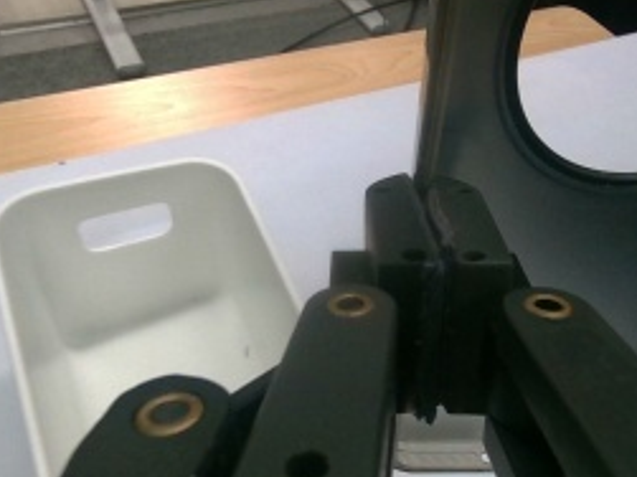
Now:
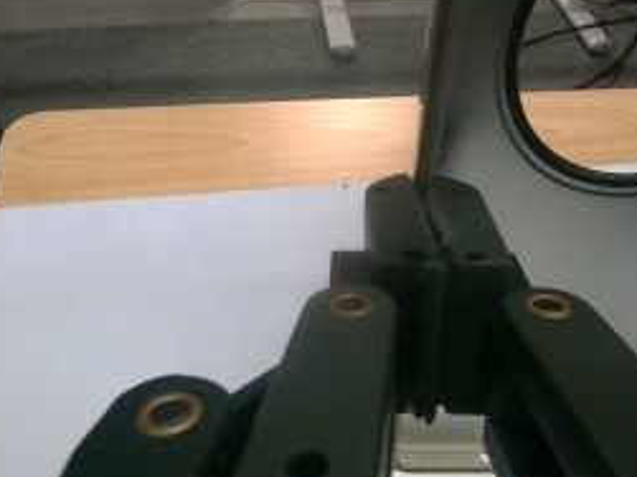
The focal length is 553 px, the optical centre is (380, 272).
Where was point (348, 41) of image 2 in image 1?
[135, 60]
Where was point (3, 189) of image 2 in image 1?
out of view
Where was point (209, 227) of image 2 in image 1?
out of view
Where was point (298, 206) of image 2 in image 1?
[13, 188]
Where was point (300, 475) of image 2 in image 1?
on the gripper
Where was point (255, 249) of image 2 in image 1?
out of view
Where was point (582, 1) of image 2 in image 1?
out of view
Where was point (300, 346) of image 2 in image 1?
on the gripper
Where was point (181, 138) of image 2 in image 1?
out of view
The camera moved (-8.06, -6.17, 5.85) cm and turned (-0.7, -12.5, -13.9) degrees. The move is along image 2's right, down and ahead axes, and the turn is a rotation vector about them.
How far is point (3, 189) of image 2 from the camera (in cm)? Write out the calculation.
In image 1: out of view, so can't triangulate
Estimated depth ≈ 32.0 cm
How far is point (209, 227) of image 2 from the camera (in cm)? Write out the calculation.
In image 1: out of view, so can't triangulate
Estimated depth ≈ 29.6 cm
